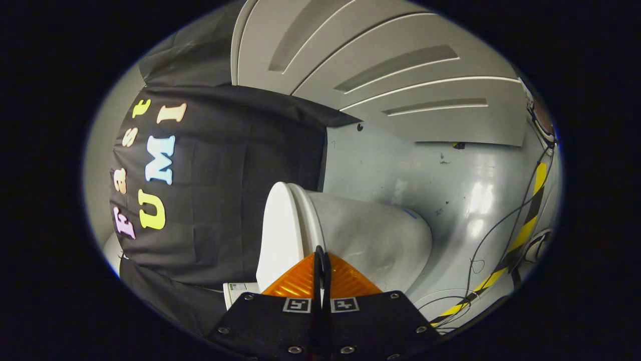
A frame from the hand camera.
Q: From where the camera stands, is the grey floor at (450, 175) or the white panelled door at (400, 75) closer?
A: The white panelled door, it seems.
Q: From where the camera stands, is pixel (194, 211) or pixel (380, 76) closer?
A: Pixel (380, 76), it seems.
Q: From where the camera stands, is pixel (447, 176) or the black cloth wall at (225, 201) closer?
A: Pixel (447, 176), it seems.
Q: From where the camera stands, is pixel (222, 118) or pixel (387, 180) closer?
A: Pixel (387, 180), it seems.
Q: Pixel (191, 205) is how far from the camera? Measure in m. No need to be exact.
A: The camera is 0.81 m from pixel (191, 205).
